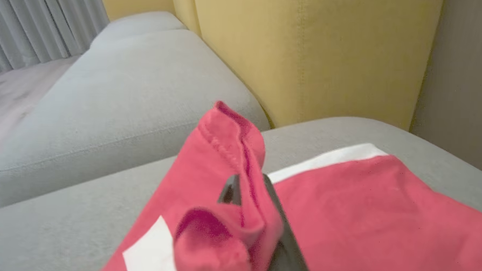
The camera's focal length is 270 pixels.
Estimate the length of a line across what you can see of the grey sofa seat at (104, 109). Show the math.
Real size ≈ 50.7 cm
Opposite edges: (8, 138), (231, 72)
Size in pixels = sqrt((231 - 8)^2 + (138 - 72)^2) = 233 px
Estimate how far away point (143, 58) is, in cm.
83.3
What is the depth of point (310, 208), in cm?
19.4
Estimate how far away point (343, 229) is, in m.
0.180
